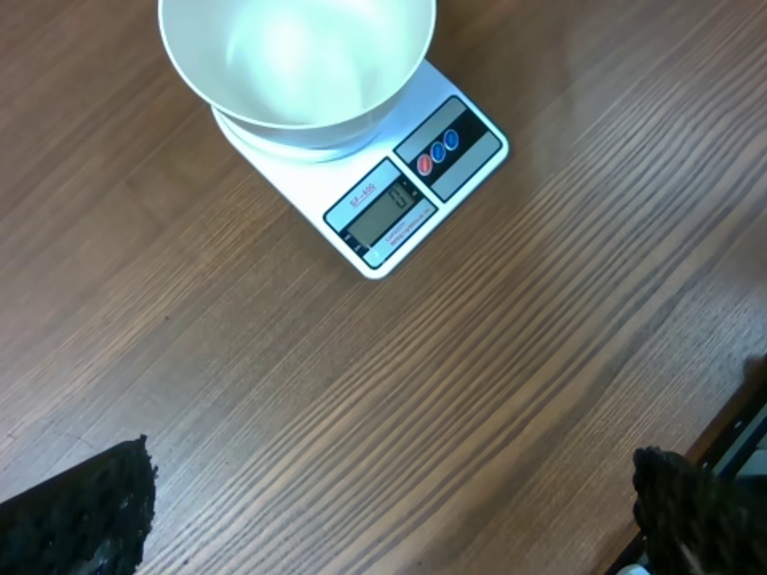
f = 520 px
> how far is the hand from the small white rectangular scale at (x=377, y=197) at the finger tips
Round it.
The small white rectangular scale lies roughly 12 inches from the fingertips.
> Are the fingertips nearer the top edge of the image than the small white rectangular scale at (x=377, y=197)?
No.
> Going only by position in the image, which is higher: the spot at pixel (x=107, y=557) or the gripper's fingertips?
In the image, the gripper's fingertips appear higher than the spot at pixel (x=107, y=557).
